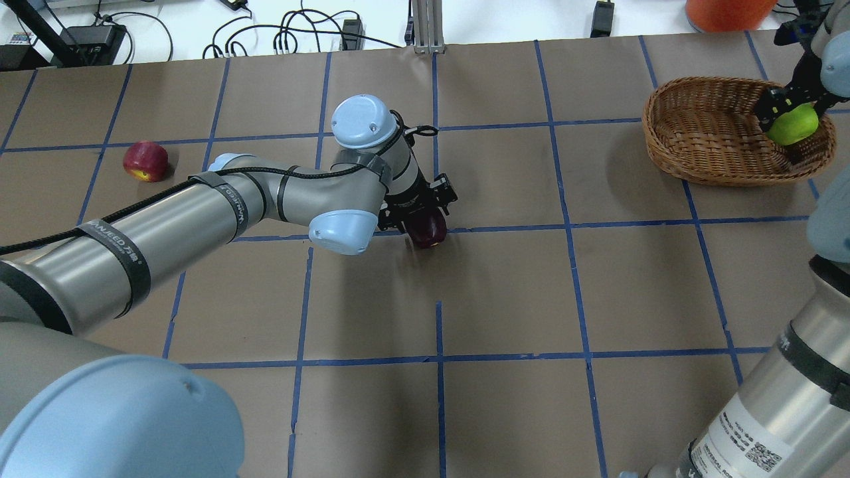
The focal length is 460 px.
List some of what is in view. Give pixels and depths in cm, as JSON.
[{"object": "red yellow apple", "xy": [145, 161], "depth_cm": 91.0}, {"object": "black power adapter", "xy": [349, 42], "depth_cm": 116.9}]
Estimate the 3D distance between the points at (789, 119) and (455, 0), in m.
0.826
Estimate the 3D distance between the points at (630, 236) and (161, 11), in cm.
135.9
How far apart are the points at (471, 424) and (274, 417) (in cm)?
32.2
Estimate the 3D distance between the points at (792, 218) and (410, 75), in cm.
80.9
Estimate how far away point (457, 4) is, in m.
1.238
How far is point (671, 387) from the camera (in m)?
0.748
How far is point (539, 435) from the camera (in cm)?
72.7
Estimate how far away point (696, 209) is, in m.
0.871
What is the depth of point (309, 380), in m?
0.780
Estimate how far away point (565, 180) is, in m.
0.912
